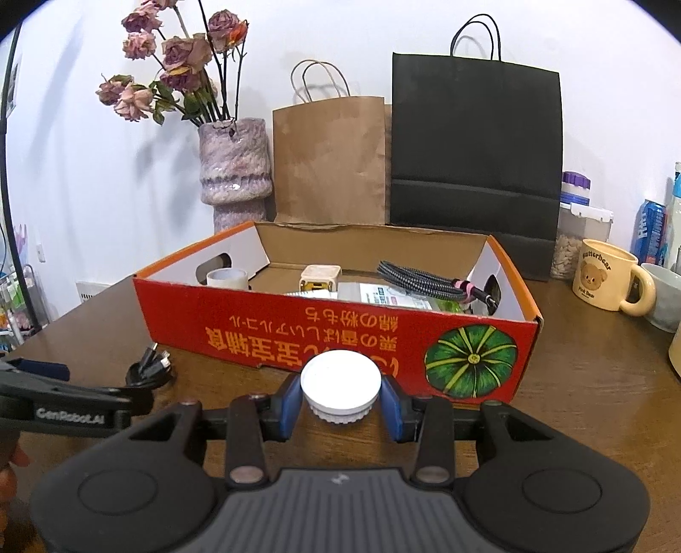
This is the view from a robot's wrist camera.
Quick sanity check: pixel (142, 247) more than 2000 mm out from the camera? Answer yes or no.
no
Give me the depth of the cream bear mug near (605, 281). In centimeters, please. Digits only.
31.2
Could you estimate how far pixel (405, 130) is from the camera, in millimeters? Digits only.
389
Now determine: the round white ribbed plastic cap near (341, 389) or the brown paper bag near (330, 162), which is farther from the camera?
brown paper bag
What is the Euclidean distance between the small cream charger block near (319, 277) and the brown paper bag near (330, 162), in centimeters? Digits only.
25.0
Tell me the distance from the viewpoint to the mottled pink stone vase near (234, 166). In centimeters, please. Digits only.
46.9
